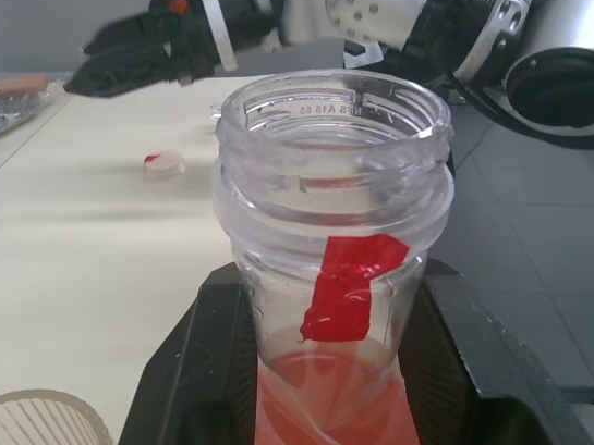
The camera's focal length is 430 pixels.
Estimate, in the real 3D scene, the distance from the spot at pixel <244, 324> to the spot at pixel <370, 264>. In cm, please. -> about 2.3 cm
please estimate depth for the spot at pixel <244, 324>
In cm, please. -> about 7.0 cm
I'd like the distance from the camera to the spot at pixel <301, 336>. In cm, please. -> about 7.1 cm
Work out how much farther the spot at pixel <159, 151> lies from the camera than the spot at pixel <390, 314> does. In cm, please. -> about 39.1 cm
